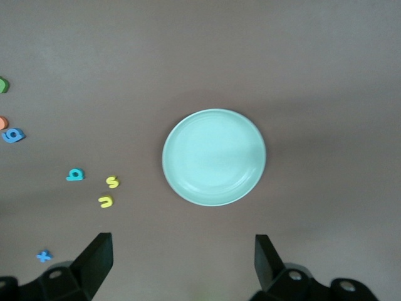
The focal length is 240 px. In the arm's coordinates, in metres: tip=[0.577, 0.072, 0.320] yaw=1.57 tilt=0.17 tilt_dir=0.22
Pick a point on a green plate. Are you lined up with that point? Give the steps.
Green plate: at (213, 157)
Going straight down, the gripper lands at: (188, 136)
Error right in the image ~ 0.050 m
Error up in the image ~ -0.044 m
Image right, in the arm's axes = (cos(yaw), sin(yaw)) = (cos(1.57), sin(1.57)) = (0.001, 1.000)
Image up, in the arm's axes = (-sin(yaw), cos(yaw)) = (-1.000, 0.001)
Move = error right * image right + error up * image up = 0.050 * (0.001, 1.000) + (-0.044) * (-1.000, 0.001) = (0.044, 0.050) m
New position = tip + move = (0.577, 0.072) + (0.044, 0.050) = (0.621, 0.122) m
Length of the move = sqrt(0.044**2 + 0.050**2) = 0.067 m
Lined up (within 0.02 m)? 0.067 >= 0.02, so no
